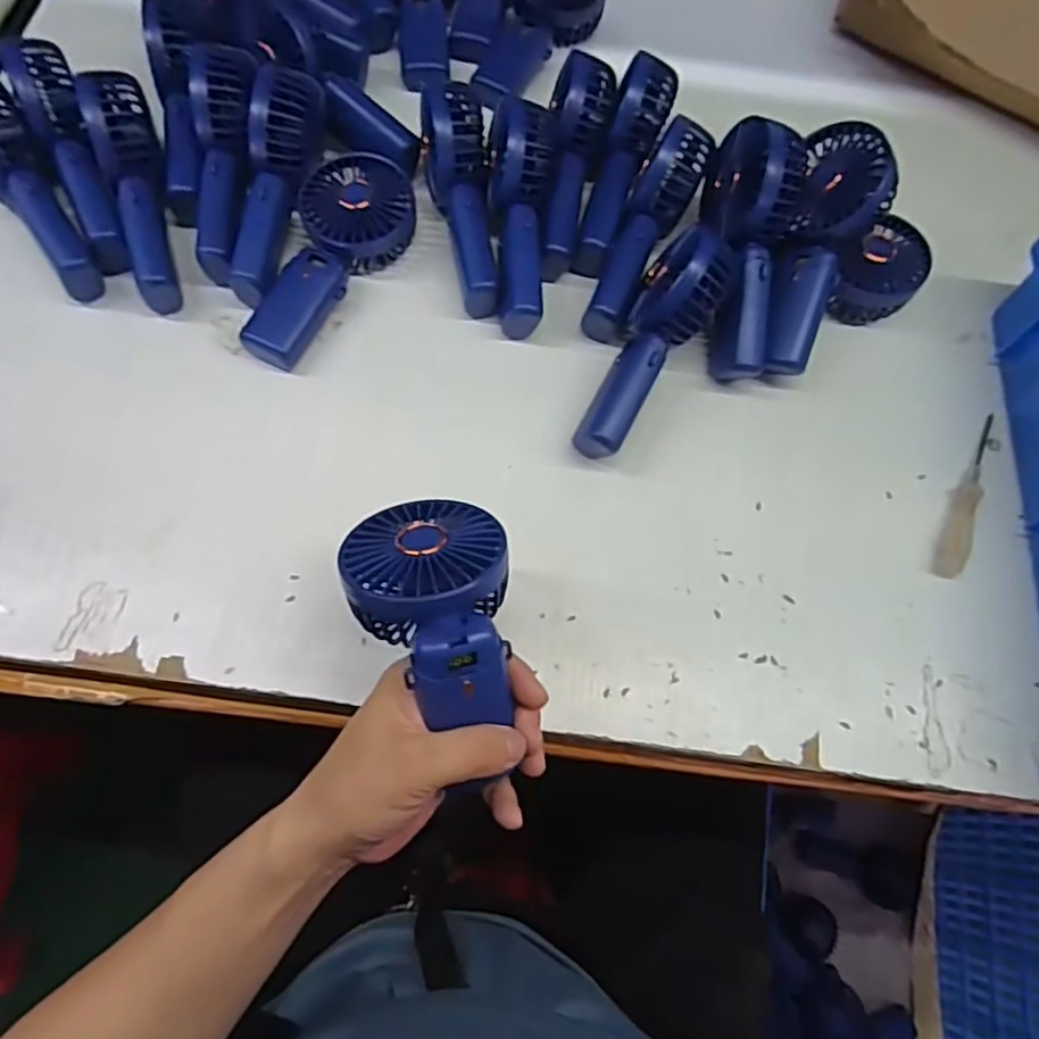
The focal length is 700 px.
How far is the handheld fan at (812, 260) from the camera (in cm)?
50.5
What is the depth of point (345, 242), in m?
0.503
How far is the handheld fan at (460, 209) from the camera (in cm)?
53.8
